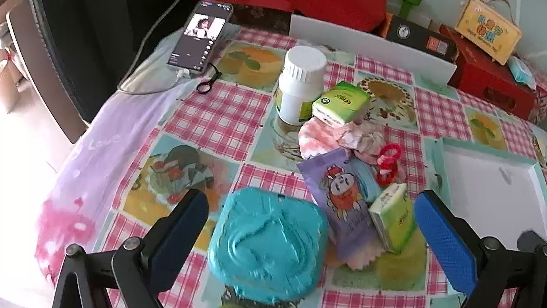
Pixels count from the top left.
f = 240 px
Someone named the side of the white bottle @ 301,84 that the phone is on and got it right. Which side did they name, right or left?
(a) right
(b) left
(b) left
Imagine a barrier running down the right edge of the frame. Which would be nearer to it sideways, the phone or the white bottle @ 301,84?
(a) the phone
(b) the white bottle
(b) the white bottle
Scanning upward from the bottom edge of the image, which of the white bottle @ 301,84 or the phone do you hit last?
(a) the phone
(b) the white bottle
(a) the phone
